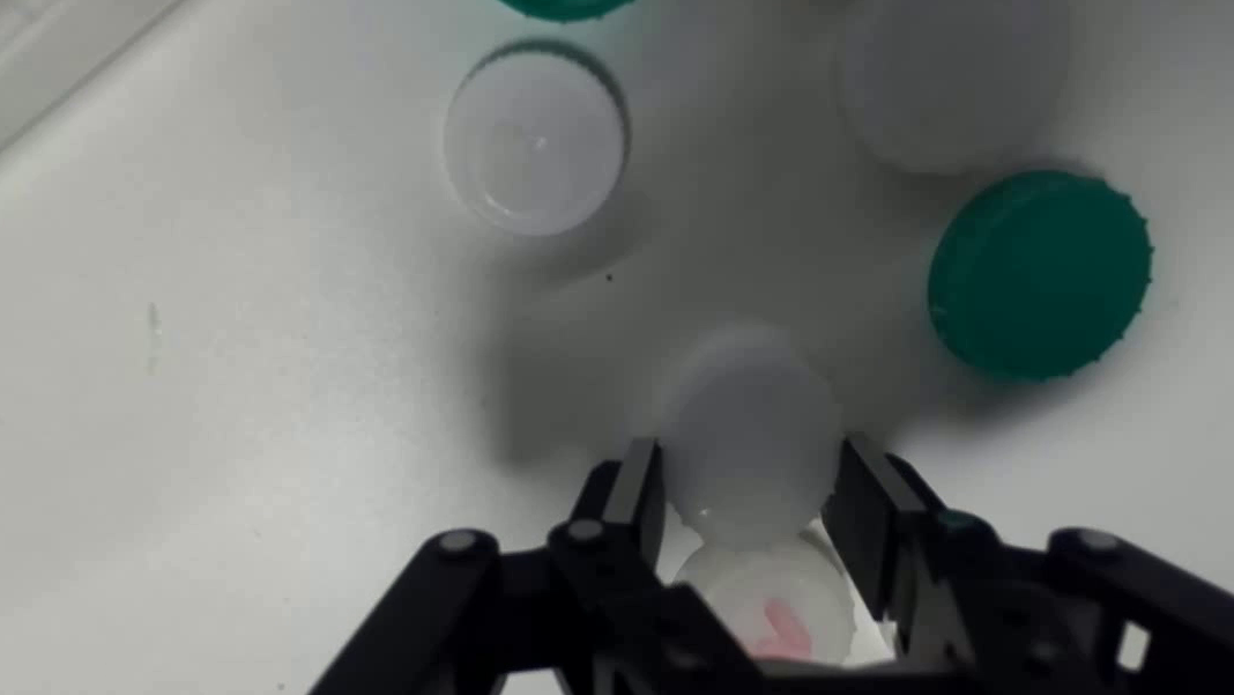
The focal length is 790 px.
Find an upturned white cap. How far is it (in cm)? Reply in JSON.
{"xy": [536, 146], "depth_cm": 13.8}
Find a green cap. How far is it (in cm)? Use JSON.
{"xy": [1043, 278], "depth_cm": 15.0}
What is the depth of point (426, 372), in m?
0.154
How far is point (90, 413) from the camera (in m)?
0.151
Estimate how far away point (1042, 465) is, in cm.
17.2
